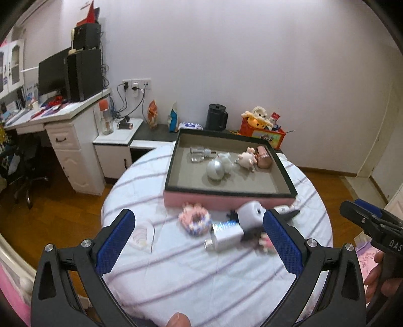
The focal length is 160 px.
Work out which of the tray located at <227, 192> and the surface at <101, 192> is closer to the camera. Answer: the tray located at <227, 192>
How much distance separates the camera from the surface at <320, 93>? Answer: ~105.3 centimetres
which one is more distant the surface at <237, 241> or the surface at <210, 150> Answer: the surface at <210, 150>
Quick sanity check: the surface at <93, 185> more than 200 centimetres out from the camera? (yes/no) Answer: no
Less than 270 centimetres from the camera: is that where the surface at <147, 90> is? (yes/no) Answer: yes
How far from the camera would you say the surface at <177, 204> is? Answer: ~29.7 centimetres
